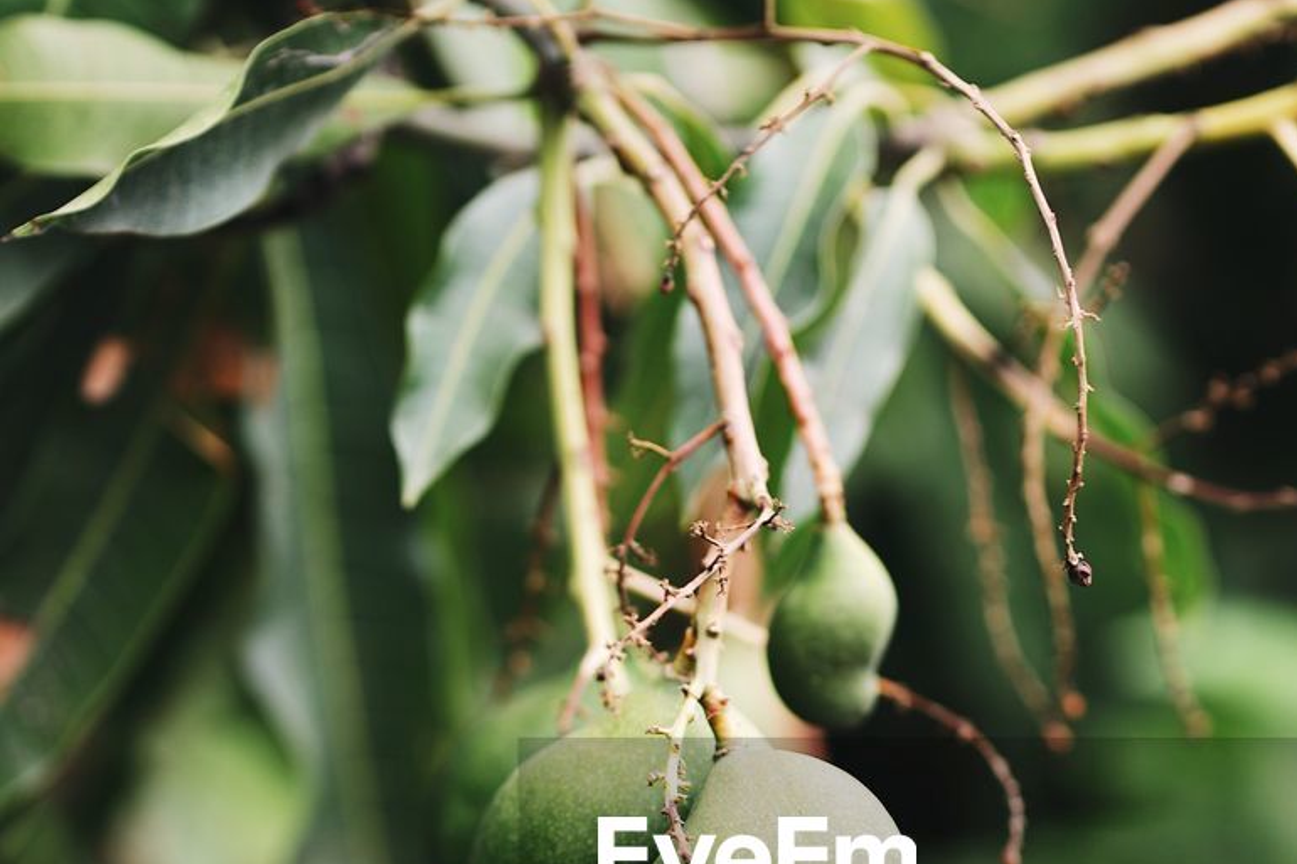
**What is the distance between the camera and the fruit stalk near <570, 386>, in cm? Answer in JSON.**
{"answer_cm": 55.0}

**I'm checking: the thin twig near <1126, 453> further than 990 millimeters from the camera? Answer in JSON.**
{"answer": false}

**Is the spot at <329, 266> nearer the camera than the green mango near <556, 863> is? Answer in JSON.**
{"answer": false}

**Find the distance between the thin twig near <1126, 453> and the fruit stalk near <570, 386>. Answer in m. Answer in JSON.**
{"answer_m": 0.148}

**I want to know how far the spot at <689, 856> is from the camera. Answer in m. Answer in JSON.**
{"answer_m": 0.467}

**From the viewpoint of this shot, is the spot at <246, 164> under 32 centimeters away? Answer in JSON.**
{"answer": false}

